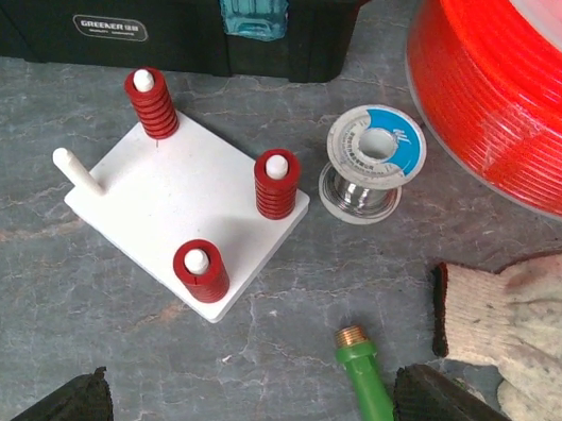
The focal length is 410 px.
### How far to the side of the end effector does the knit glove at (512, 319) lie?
18.5 cm right

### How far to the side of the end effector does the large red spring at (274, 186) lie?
2.0 cm right

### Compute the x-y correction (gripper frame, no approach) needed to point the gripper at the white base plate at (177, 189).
5.2 cm left and 3.3 cm down

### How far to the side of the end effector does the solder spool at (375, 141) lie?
8.9 cm right

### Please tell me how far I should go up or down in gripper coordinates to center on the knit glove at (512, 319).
9.7 cm down

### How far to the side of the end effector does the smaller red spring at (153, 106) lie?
6.7 cm left

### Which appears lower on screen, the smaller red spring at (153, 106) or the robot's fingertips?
the robot's fingertips

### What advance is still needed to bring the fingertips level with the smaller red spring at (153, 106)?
24.6 cm

